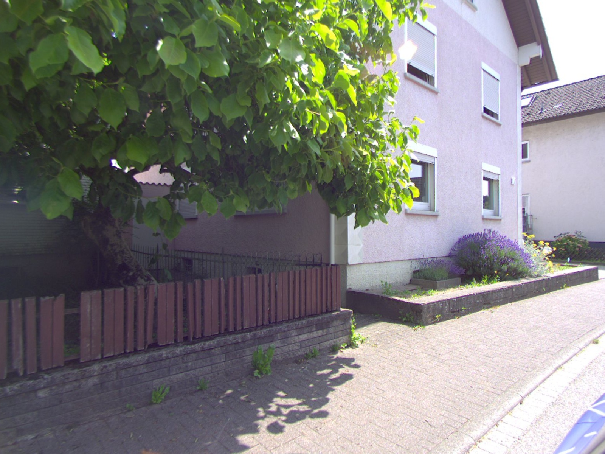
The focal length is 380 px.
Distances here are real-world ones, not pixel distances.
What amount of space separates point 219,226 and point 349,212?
5.70 metres

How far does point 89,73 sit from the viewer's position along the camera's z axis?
1571 millimetres

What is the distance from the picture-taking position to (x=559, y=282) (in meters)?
8.58

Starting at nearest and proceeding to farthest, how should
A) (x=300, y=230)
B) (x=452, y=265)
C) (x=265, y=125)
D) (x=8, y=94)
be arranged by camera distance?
1. (x=8, y=94)
2. (x=265, y=125)
3. (x=300, y=230)
4. (x=452, y=265)

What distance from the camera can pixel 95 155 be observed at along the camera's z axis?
8.86 feet

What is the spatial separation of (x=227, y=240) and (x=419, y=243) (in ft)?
14.6

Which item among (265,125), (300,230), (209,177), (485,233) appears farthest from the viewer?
(485,233)

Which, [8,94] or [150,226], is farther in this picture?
[150,226]

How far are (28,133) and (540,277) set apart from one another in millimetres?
8956

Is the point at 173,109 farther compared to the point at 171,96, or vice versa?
the point at 173,109

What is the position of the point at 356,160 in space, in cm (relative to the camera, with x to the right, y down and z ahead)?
(56, -66, 393)

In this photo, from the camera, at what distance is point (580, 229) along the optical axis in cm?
1805

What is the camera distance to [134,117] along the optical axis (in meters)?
2.48

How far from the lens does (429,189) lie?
840 centimetres

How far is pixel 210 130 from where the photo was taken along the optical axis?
9.37ft

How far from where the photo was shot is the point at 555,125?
1887 centimetres

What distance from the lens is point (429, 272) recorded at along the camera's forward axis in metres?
7.45

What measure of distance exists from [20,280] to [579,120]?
22.4m

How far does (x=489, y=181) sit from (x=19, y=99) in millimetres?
10276

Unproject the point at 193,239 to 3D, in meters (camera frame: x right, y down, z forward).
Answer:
(-3.04, 0.33, 10.42)

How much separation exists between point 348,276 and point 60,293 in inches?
224

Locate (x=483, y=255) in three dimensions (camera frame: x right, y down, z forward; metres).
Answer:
(3.81, 0.58, 7.95)

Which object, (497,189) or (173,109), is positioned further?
(497,189)
